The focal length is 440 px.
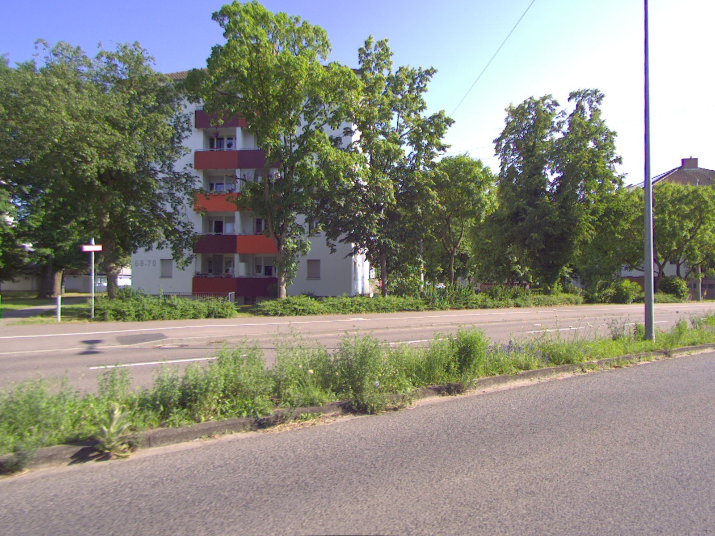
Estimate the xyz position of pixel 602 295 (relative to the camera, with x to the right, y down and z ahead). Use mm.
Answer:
(17762, 1948, 32262)

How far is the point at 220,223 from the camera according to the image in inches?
1299

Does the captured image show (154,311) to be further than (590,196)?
No

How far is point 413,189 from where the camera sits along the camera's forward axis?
21.0m

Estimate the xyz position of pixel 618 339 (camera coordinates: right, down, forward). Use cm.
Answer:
(529, 140, 902)

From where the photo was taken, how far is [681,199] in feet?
109

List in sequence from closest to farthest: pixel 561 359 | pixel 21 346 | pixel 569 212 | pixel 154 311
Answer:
pixel 561 359 → pixel 21 346 → pixel 154 311 → pixel 569 212

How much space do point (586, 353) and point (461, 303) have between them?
52.9 feet

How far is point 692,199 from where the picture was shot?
34.6 m

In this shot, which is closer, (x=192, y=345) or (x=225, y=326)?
(x=192, y=345)

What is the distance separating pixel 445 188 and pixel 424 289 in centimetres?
548

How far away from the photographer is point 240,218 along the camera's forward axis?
29182 millimetres

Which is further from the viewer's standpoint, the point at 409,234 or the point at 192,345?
the point at 409,234

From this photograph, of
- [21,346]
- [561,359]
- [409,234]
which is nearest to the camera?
[561,359]

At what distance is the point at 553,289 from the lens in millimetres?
32045

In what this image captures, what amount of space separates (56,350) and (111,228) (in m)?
9.04

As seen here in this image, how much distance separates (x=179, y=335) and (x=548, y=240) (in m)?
24.6

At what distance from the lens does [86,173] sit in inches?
605

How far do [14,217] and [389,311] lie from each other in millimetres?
42893

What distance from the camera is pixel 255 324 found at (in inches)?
551

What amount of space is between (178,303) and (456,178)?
14371 mm

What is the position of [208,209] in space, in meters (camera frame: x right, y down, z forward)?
(-10.17, -3.86, 29.81)

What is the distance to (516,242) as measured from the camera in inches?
1098
